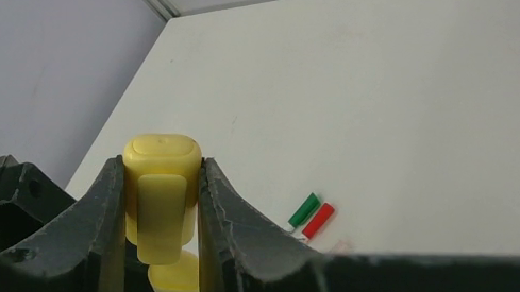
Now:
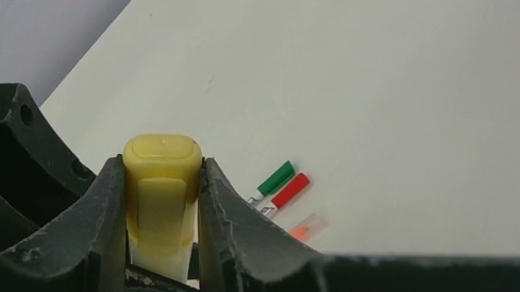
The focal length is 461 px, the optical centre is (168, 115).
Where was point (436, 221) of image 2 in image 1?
[451, 238]
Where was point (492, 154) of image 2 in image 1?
[495, 170]
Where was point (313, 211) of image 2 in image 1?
[340, 238]
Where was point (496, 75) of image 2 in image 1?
[491, 93]
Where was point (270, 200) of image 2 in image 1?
[301, 231]
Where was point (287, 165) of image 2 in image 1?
[312, 196]
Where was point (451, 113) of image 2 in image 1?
[454, 133]
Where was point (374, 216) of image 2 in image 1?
[396, 238]
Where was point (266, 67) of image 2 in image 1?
[282, 103]
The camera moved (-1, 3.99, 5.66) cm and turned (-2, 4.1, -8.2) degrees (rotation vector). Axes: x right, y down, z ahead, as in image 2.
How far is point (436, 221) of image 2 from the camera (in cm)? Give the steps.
In image 1: (451, 238)
Lens distortion: small
Corrected for the turn = (451, 238) rotated by (2, -4.1, 8.2) degrees = (387, 251)
Shift in x = 387 - 436 = -49 px
Pixels from centre = 387 - 168 = 219 px
Depth = (focal length × move right - pixels from centre × move ahead) / shift = (461 × (-1) - 219 × 5.66) / (-49) = (-461 - 1239.54) / (-49) = -1700.54 / (-49) = 34.7 cm
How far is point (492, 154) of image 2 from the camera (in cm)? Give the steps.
In image 1: (495, 170)
Lens distortion: small
Corrected for the turn = (495, 170) rotated by (2, -4.1, 8.2) degrees = (437, 193)
Shift in x = 437 - 492 = -55 px
Pixels from centre = 437 - 168 = 269 px
Depth = (focal length × move right - pixels from centre × move ahead) / shift = (461 × (-1) - 269 × 5.66) / (-55) = (-461 - 1522.54) / (-55) = -1983.54 / (-55) = 36.1 cm
